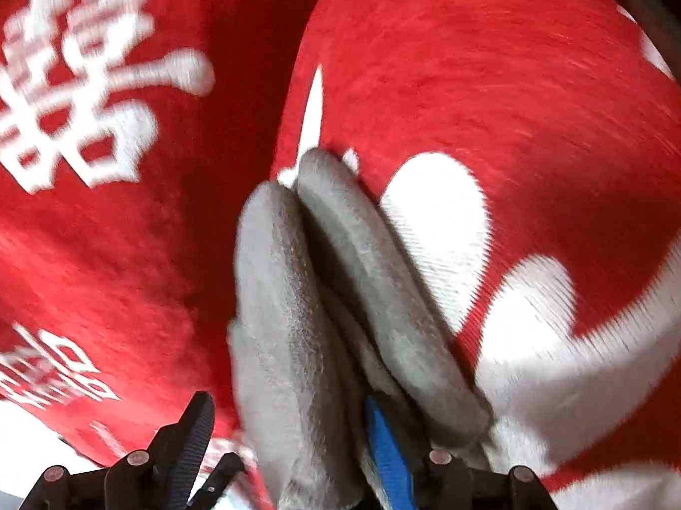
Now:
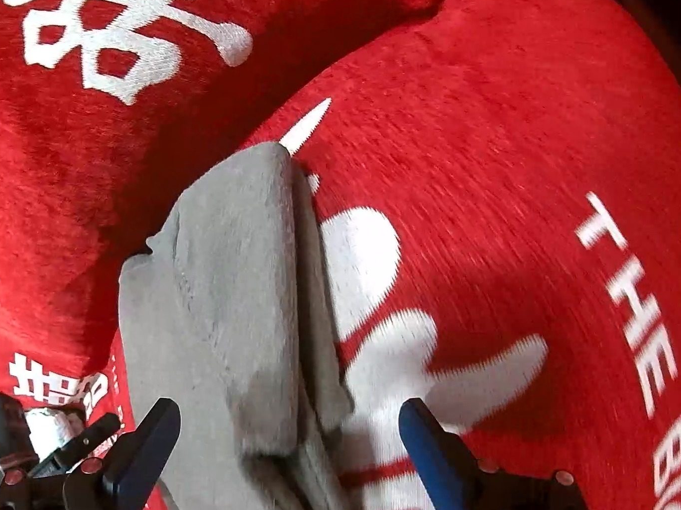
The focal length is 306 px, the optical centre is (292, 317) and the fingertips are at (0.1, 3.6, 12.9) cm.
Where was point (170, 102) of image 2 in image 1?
[173, 156]
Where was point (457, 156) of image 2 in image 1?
[475, 41]
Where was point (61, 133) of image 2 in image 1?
[94, 233]
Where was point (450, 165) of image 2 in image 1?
[473, 55]
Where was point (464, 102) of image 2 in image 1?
out of view
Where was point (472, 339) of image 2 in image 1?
[613, 265]
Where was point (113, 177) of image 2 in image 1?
[165, 250]
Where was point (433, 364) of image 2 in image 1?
[579, 324]
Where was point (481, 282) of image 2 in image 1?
[590, 178]
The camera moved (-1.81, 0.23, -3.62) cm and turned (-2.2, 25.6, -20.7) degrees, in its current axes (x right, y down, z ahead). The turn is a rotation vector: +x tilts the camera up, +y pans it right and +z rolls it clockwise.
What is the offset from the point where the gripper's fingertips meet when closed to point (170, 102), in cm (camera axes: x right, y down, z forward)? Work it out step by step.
In image 1: (173, 156)
Lens distortion: too large to triangulate
Depth ~ 17.9 cm
Right of the camera ~ -9.4 cm
Down from the camera ~ -16.7 cm
From the fingertips = (right, down, depth) - fingertips = (-9.4, -16.7, 17.9) - (0.1, 3.6, 12.9) = (-9.5, -20.3, 5.0) cm
Between the fingers? no
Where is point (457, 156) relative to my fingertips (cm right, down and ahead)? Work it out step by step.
In image 1: (475, 41)
Lens distortion: too large to triangulate
Depth ~ 12.3 cm
Right of the camera ~ 8.4 cm
Down from the camera ~ -8.2 cm
From the fingertips = (right, down, depth) - fingertips = (8.4, -8.2, 12.3) - (0.1, 3.6, 12.9) = (8.3, -11.8, -0.6) cm
Between the fingers? no
